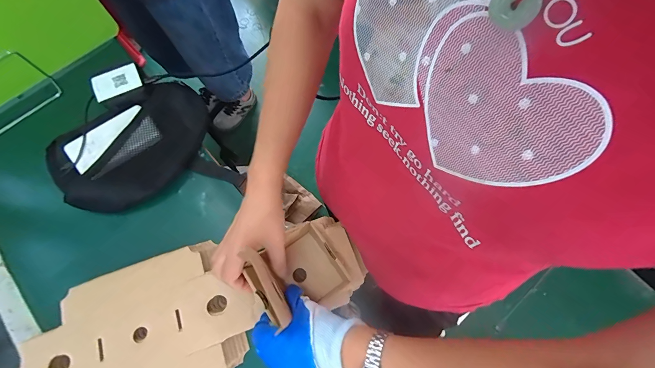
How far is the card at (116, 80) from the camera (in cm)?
54.4
